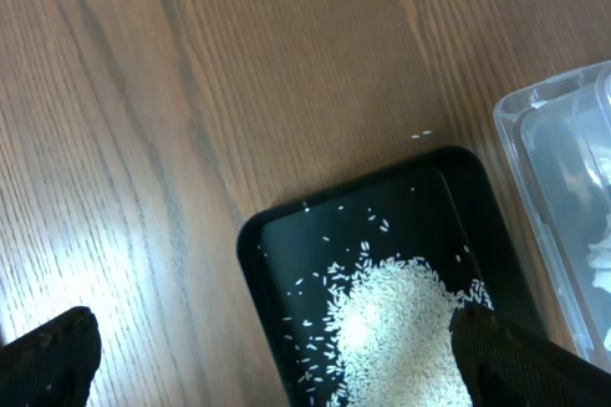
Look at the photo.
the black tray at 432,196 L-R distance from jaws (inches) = right by 5.0
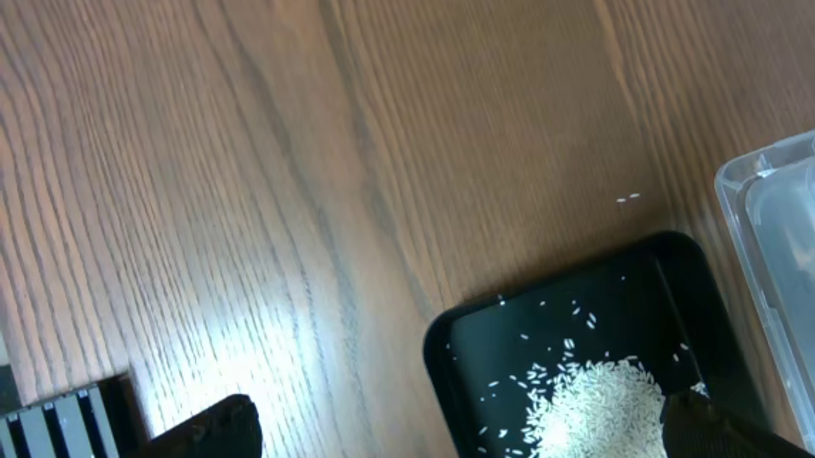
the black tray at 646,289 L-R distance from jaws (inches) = right by 5.2
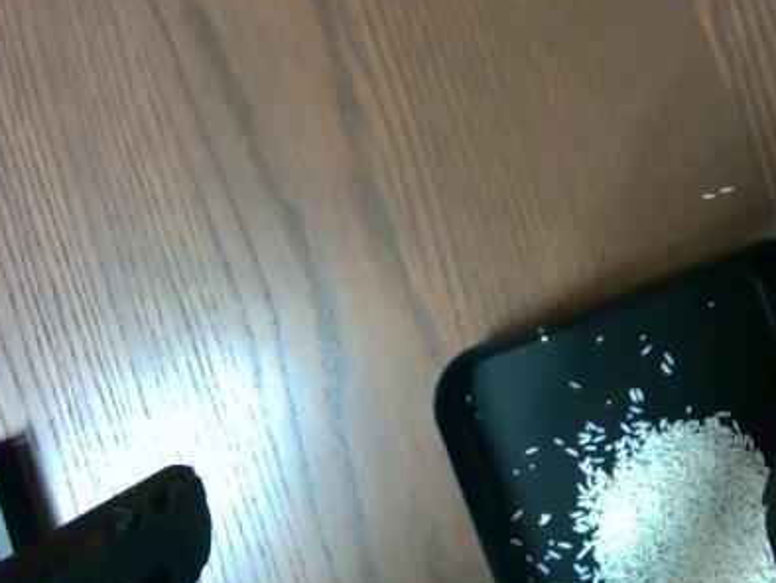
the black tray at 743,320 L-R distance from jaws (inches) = right by 5.1
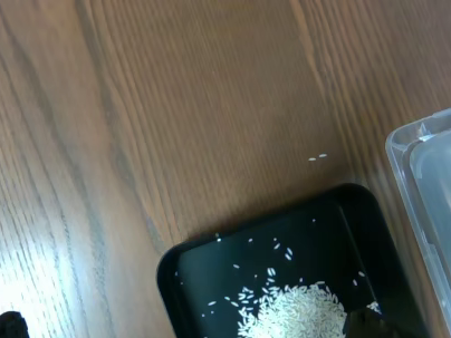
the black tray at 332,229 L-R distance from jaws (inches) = right by 5.2
